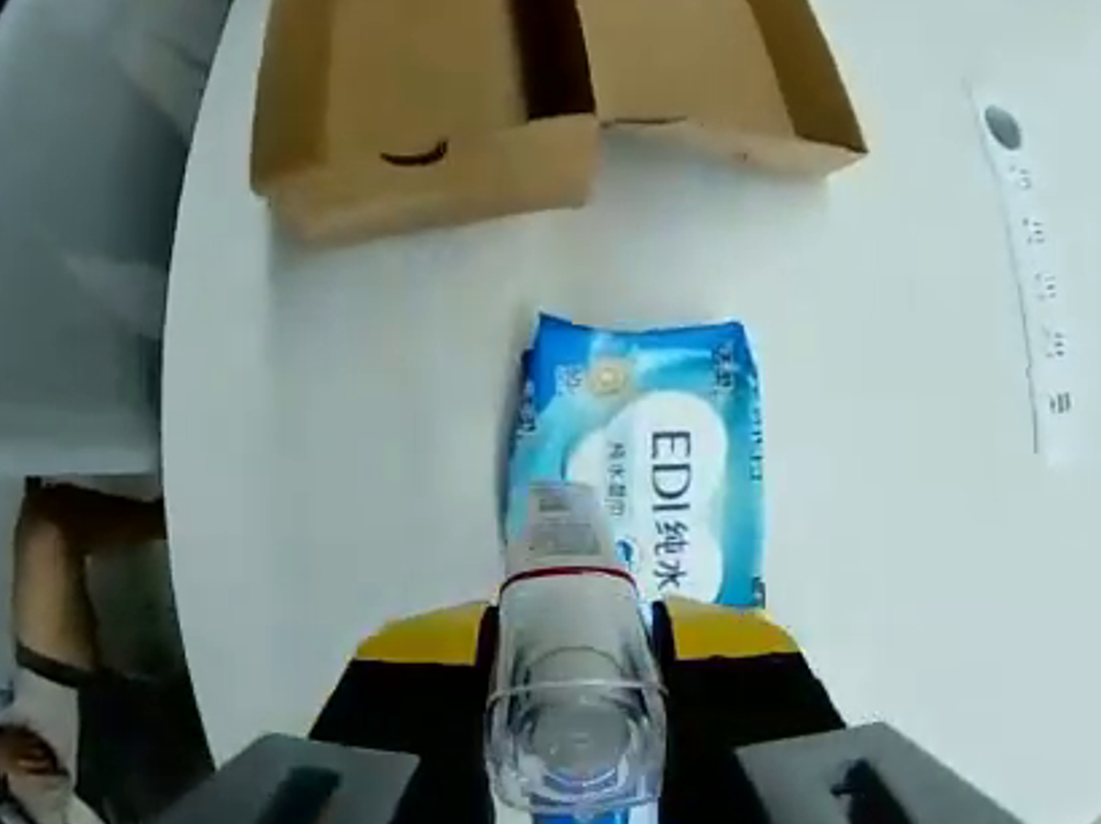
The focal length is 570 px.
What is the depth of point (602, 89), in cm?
21.7
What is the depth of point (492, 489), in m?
0.282
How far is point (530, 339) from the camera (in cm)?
29.3
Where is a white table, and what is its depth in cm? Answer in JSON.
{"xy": [919, 422], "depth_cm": 28.9}
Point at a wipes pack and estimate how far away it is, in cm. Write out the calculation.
Position in the image: (635, 452)
Endpoints: (505, 457), (762, 465)
Size in the image = sqrt((762 - 505)^2 + (465 - 457)^2) = 257 px
Real size ≈ 11.8 cm
Distance from the camera = focal length * real size / size in the image = 570 * 11.8 / 257 = 26.2 cm
